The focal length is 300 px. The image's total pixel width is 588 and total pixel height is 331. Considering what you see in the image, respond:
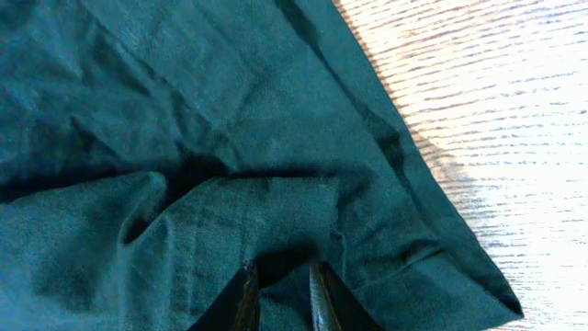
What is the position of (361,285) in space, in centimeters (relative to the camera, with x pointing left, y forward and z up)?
(-2.7, 11.6, -4.7)

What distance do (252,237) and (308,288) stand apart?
0.03 metres

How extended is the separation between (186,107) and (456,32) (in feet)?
0.32

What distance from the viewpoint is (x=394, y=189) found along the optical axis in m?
0.11

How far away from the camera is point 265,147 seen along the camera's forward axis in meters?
0.11

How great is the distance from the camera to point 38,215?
0.11 meters

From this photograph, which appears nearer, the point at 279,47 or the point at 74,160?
the point at 279,47

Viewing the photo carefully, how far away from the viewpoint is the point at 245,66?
10.5 centimetres

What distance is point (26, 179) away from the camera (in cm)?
12.2

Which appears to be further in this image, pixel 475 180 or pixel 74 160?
pixel 74 160

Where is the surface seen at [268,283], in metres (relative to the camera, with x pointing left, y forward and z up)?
(0.008, 0.100, -0.040)

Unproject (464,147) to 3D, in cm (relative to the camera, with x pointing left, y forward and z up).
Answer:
(-6.0, 10.3, 0.6)

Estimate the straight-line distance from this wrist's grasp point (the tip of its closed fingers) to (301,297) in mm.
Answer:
15

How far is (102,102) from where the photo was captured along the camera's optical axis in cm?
11.5

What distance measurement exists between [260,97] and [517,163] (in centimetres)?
9.0

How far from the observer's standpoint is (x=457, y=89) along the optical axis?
98 millimetres

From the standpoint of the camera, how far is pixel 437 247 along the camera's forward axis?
0.11 meters

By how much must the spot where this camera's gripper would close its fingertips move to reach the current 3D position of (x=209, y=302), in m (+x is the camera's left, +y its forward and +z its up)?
(0.027, 0.004, -0.011)

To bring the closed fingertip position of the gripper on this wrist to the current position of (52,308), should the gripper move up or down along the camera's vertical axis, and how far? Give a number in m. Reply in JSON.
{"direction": "down", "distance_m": 0.025}

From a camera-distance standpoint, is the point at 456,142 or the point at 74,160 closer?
the point at 456,142

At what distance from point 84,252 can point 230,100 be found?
0.09m

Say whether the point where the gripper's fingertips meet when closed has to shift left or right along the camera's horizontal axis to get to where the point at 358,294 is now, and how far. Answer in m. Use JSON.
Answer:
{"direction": "right", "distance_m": 0.027}

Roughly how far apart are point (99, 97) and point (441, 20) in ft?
0.41

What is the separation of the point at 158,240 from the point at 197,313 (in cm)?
2.8

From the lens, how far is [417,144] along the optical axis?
0.11 meters
